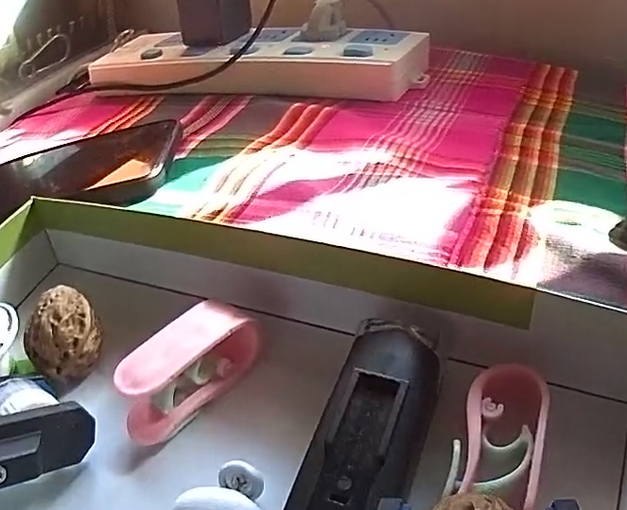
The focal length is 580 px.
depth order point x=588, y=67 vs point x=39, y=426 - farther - point x=588, y=67
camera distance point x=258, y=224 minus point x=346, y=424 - 111 millimeters
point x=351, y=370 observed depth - 148 millimeters
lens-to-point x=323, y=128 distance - 316 millimeters
